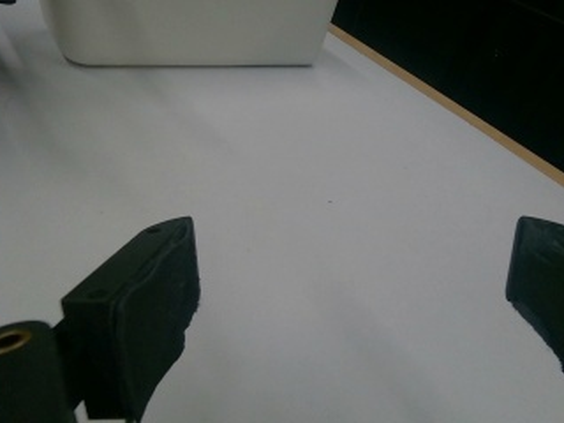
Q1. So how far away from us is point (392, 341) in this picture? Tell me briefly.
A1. The z-distance from the camera to point (392, 341) is 0.196 m.

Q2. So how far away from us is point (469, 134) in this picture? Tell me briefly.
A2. The z-distance from the camera to point (469, 134) is 0.423 m.

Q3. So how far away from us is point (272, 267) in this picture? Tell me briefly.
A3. The z-distance from the camera to point (272, 267) is 0.217 m.

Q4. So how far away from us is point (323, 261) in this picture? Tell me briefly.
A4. The z-distance from the camera to point (323, 261) is 0.228 m.

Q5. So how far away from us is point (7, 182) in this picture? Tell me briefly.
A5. The z-distance from the camera to point (7, 182) is 0.224 m.

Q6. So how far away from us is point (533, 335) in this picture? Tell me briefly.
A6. The z-distance from the camera to point (533, 335) is 0.218 m.

